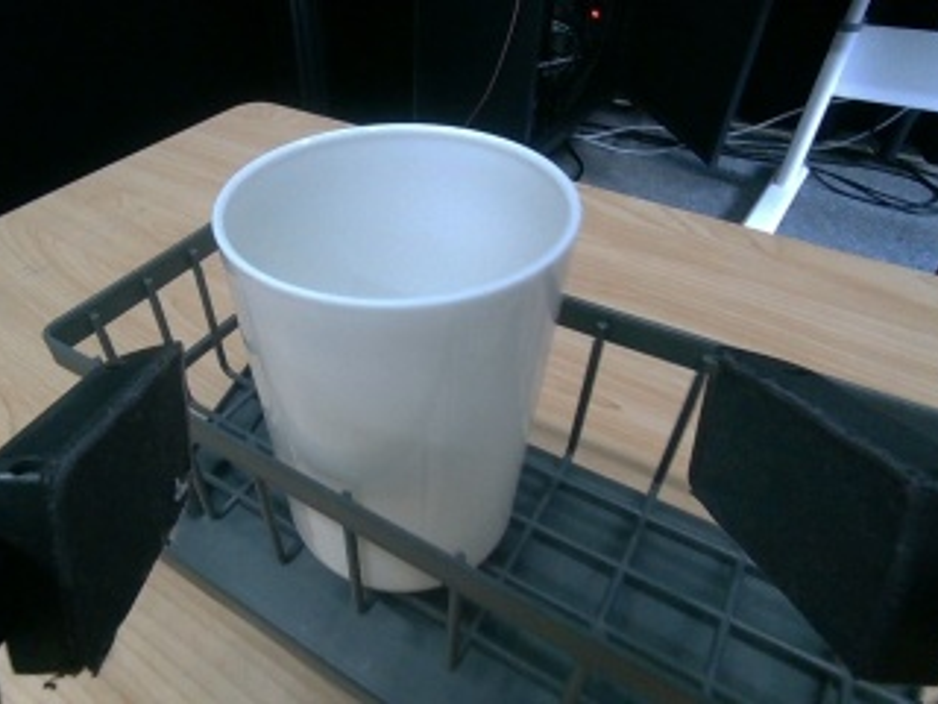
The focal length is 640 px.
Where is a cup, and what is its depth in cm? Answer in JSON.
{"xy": [397, 227], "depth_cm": 16.9}
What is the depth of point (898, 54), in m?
1.362
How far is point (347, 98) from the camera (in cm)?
158.2
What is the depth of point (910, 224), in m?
1.483
